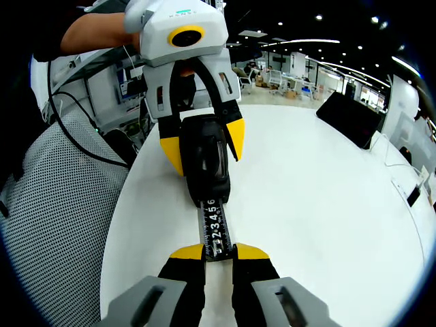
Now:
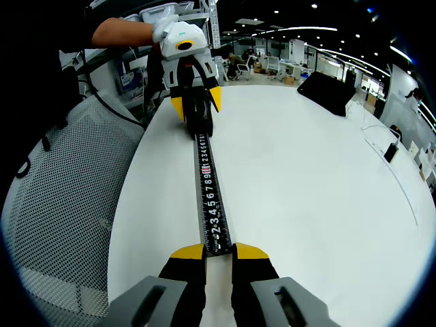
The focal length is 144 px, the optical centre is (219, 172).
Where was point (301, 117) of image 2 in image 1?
[332, 159]
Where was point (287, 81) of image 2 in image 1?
[289, 95]
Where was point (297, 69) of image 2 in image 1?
[298, 83]
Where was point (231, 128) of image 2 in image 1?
[252, 186]
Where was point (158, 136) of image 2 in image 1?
[144, 190]
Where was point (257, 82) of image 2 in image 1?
[259, 97]
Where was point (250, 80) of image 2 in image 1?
[251, 94]
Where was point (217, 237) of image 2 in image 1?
moved
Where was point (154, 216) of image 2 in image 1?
out of view
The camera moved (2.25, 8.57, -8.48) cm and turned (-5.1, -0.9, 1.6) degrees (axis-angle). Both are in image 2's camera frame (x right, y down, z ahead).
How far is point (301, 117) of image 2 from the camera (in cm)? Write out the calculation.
Same point in image 1: (332, 159)
Lens distortion: too large to triangulate
Depth ~ 29.9 cm
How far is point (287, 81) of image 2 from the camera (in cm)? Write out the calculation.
Same point in image 1: (289, 95)
Lens distortion: too large to triangulate
Depth ~ 313.2 cm
